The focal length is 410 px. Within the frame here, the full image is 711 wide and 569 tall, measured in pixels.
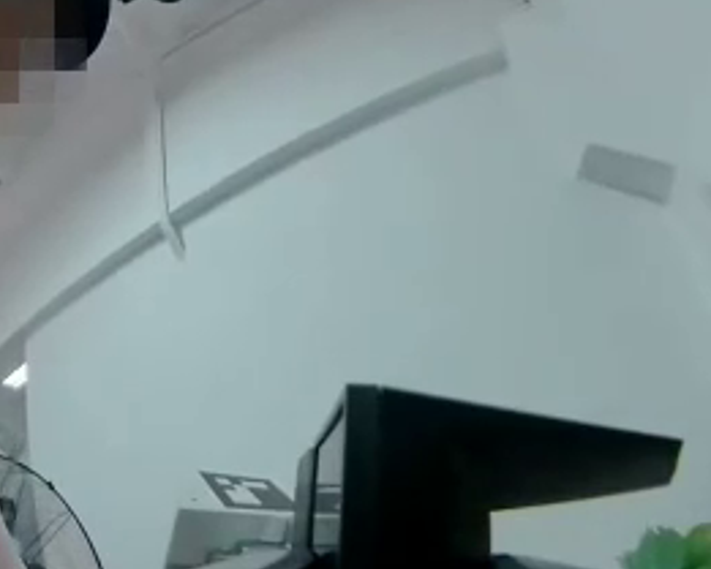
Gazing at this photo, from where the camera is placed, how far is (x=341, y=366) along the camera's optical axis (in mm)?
1021

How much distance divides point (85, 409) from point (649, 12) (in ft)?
6.560

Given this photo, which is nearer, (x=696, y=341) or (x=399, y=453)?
(x=399, y=453)

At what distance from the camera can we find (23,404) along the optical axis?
1495 millimetres

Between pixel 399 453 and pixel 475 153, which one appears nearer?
pixel 399 453

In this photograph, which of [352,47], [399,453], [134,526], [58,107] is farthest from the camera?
[58,107]

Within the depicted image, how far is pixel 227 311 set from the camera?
121.7 centimetres

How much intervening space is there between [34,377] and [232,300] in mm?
1100

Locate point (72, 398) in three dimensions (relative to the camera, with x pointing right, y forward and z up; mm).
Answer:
(-1080, 1369, -398)

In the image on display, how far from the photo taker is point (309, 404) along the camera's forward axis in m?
1.015

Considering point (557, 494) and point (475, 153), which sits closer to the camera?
point (557, 494)

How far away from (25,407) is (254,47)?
176.7 centimetres

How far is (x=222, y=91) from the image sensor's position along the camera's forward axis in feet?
5.135

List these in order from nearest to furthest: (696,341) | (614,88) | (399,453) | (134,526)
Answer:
1. (399,453)
2. (696,341)
3. (614,88)
4. (134,526)

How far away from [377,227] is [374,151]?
0.267 m

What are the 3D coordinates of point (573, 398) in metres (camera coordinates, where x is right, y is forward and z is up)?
(0.475, 0.796, -0.242)

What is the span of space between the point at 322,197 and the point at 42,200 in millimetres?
1640

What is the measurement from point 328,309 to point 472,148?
23.78 inches

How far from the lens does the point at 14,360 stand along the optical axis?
161.7 centimetres

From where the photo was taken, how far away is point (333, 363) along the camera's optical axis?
1.032 meters

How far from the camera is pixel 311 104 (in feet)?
4.412

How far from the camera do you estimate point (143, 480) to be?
112.3 cm

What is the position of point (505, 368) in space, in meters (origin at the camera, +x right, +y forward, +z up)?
(0.339, 0.875, -0.187)
